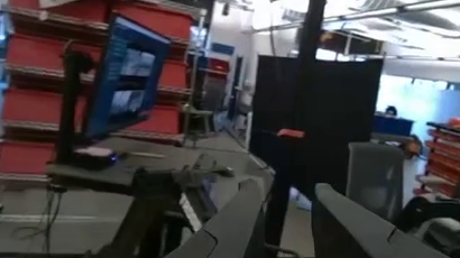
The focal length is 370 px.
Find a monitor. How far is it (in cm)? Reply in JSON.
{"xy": [122, 99], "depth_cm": 135.9}
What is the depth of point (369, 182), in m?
2.07
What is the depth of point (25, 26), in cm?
217.0
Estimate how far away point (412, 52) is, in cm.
497.4
